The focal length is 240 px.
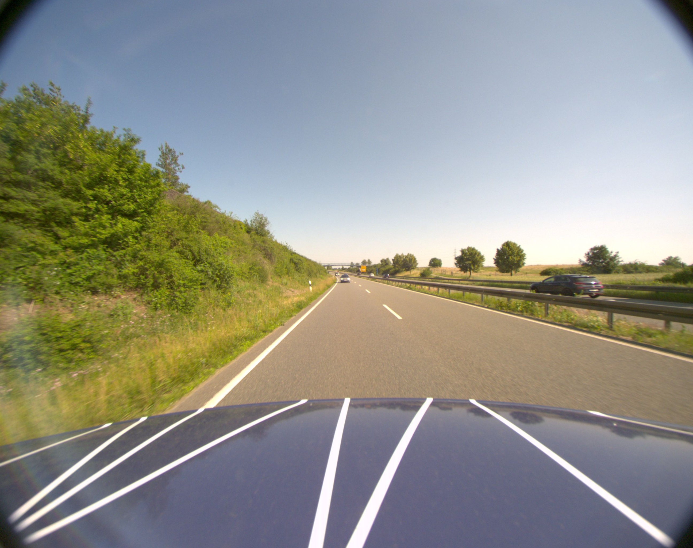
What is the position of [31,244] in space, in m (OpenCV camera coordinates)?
(-6.63, -0.68, 5.11)

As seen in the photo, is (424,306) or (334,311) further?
(424,306)

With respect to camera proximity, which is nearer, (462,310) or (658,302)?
(462,310)

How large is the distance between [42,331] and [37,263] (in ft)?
8.55

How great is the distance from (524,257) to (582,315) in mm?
60493

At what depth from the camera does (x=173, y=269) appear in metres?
7.88

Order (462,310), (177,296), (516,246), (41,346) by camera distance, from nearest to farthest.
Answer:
(41,346) → (177,296) → (462,310) → (516,246)

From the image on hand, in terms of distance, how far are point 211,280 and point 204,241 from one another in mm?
1879

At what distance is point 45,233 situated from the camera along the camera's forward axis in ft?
19.5

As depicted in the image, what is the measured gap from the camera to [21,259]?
5120 millimetres

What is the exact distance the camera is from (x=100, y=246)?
652cm

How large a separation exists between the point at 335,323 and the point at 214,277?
19.6ft

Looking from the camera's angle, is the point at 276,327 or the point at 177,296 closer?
the point at 276,327

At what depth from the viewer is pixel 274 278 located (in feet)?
74.2

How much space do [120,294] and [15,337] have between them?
3.33 meters

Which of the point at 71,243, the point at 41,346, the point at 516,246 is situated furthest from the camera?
the point at 516,246

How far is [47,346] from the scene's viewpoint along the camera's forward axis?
12.4ft

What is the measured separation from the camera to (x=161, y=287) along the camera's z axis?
8.04 metres

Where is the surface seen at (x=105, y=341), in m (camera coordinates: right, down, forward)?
(-4.32, 1.15, 4.34)

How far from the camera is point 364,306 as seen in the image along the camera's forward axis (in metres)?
12.8

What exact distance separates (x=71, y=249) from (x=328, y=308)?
29.1 feet

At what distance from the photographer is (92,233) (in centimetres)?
655

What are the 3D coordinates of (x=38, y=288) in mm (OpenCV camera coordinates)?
(-6358, 251, 5003)
